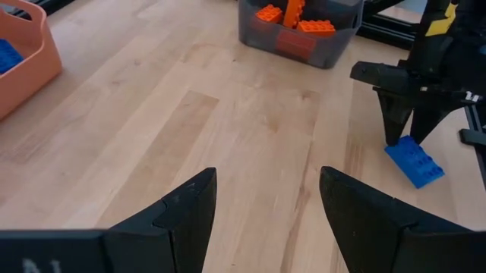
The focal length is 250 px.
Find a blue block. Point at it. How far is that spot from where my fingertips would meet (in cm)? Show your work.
Where the fingertips would meet: at (267, 182), depth ≈ 11.0 cm
Blue block: at (415, 163), depth ≈ 30.7 cm
Ahead = object depth - fingertip depth = 30.7 - 11.0 = 19.7 cm
Right of the fingertips ≈ 20.5 cm
Down from the fingertips ≈ 1.2 cm
Straight-line distance = sqrt(ahead^2 + right^2 + down^2) = sqrt(19.7^2 + 20.5^2 + 1.2^2) = 28.5 cm
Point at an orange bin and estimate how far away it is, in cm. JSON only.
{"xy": [27, 34], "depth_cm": 33.9}
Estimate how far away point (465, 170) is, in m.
0.332
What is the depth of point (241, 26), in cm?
40.9
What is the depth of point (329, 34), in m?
0.442
